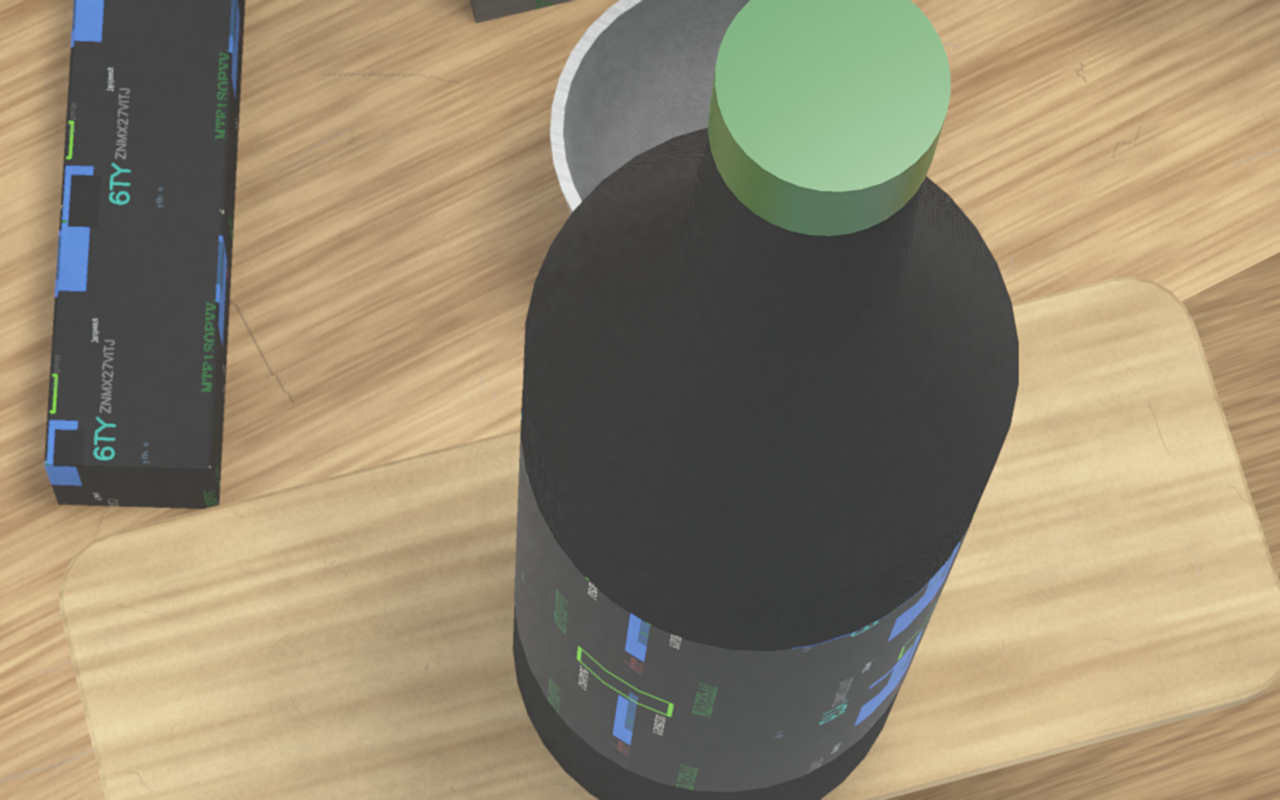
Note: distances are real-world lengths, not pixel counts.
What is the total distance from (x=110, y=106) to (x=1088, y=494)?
0.332 m

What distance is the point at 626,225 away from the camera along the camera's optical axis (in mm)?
624

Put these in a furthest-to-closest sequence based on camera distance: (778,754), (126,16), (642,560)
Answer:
(126,16)
(778,754)
(642,560)

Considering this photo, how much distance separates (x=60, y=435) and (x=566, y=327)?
0.429m

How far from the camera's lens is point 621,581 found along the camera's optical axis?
25.97 inches

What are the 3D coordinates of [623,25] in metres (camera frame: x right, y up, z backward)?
(-0.004, 0.090, -1.027)

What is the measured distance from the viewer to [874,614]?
669 mm

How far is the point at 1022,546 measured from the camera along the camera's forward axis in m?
0.835

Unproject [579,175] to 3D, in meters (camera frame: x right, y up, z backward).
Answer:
(-0.015, 0.055, -1.045)

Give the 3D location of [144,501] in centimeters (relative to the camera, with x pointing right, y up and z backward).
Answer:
(-12.5, -2.6, -107.2)

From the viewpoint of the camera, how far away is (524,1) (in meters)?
1.113

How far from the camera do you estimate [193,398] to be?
1.046m

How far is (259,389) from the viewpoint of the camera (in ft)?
3.572

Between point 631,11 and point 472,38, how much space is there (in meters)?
0.104

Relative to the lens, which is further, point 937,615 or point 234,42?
point 234,42

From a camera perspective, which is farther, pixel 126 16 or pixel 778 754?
pixel 126 16

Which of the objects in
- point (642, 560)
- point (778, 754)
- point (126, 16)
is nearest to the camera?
point (642, 560)

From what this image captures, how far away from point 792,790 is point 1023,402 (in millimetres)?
102

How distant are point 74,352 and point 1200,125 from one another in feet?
0.990

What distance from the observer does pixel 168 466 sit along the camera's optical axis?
1042 millimetres

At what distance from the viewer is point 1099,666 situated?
32.62 inches

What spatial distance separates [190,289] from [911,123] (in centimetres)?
53.7
